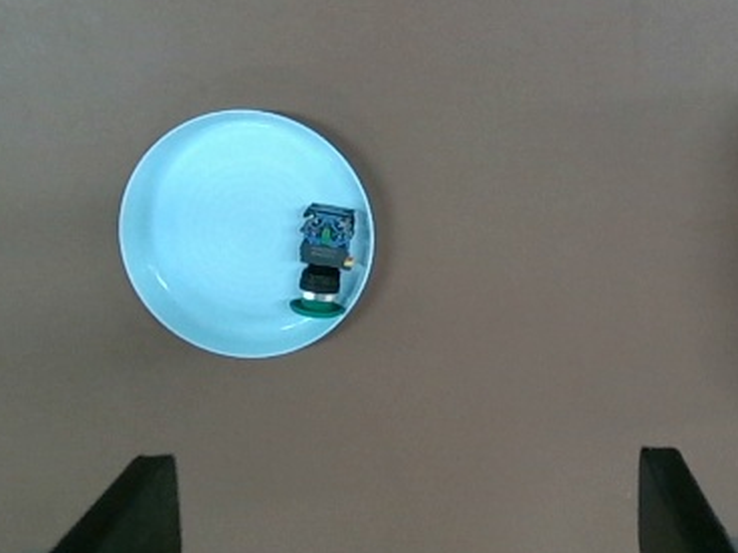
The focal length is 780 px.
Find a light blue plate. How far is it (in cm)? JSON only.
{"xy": [218, 200], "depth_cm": 57.9}
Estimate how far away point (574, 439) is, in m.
0.610
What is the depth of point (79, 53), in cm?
56.6
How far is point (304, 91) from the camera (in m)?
0.570
